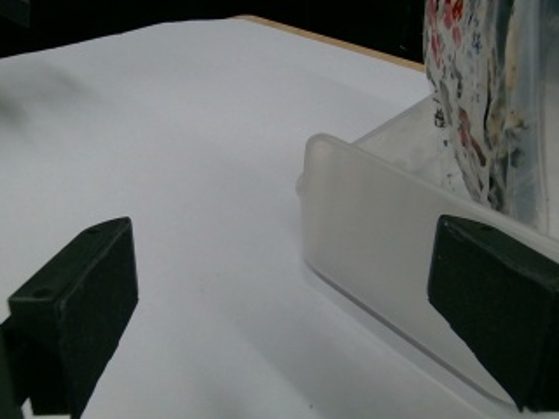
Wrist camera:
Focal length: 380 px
Distance of the spot at pixel [262, 381] from the lens? No need to be exact. Spell it out.
=> Seventeen centimetres
Distance of the spot at pixel [154, 189] from the lens? No need to be exact. Spell it out.
=> Twenty-seven centimetres
Distance of the spot at pixel [365, 369] from the lens? No need to be exact. Spell it out.
=> Seventeen centimetres
Distance of the spot at pixel [124, 159] from the lens? No need to be exact. Spell it out.
=> Thirty centimetres
Distance of the spot at pixel [271, 112] from the lens? No need to be exact. Spell it out.
=> Thirty-six centimetres
Distance of the spot at pixel [372, 219] from the lens? No need to be exact. Spell it out.
=> Sixteen centimetres
What's the camera's distance to the spot at pixel [203, 229]? No need to be exact. Spell it out.
=> Twenty-four centimetres
